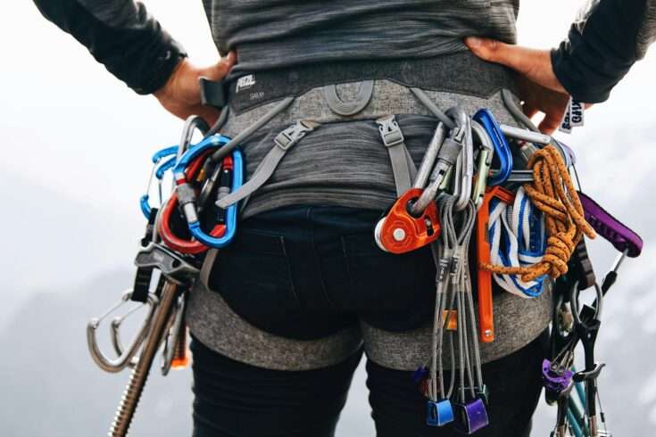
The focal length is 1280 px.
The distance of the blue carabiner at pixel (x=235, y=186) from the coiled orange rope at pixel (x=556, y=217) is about 0.32 meters.
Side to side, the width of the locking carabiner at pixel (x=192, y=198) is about 0.07 meters.
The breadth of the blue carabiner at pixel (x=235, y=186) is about 0.07 meters.
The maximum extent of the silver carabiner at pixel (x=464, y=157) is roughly 0.09 meters.
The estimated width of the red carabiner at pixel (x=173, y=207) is 0.07 meters.
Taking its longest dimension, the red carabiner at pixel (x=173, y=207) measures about 0.11 meters.
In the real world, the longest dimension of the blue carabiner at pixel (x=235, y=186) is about 0.11 meters.
